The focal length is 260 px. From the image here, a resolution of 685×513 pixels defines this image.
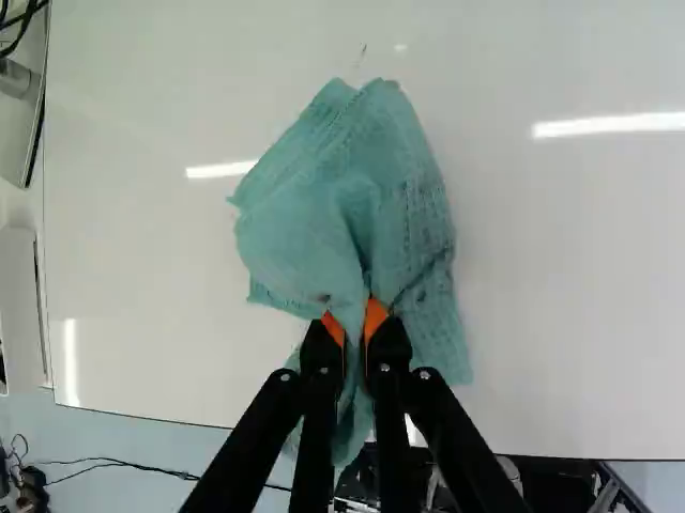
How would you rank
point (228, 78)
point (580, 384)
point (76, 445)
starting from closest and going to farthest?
1. point (580, 384)
2. point (228, 78)
3. point (76, 445)

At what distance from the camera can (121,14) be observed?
0.895ft

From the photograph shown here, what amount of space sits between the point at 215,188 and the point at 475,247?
237 mm

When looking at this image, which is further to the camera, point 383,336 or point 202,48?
point 202,48

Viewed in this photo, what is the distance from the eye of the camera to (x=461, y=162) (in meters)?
0.194

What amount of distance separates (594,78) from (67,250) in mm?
531

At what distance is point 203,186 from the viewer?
9.68 inches

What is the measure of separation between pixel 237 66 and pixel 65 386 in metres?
0.410

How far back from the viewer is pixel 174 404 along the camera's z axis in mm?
254

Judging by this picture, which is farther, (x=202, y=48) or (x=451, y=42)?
(x=202, y=48)

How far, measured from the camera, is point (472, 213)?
19.3 centimetres

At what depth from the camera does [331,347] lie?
0.410ft

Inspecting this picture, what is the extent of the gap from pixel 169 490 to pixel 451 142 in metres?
1.898

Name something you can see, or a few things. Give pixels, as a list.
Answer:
- towel (343, 203)

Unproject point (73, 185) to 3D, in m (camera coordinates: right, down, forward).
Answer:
(-0.325, -0.094, 0.289)

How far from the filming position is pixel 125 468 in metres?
1.320

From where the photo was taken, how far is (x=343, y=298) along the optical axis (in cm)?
13.7

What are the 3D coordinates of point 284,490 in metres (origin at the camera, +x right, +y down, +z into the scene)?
(-0.277, 0.913, 1.025)
